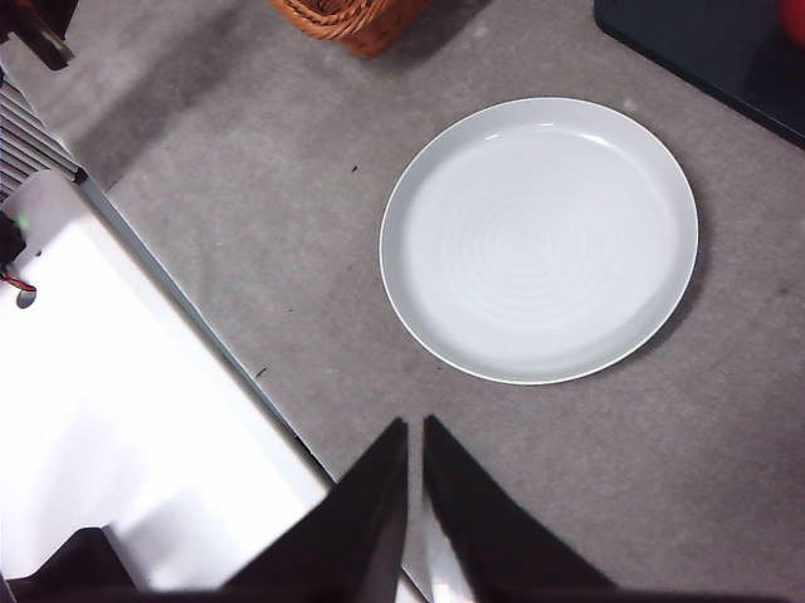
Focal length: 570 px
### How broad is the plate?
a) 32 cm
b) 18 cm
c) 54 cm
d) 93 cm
b

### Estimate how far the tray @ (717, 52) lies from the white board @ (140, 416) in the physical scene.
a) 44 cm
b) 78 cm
a

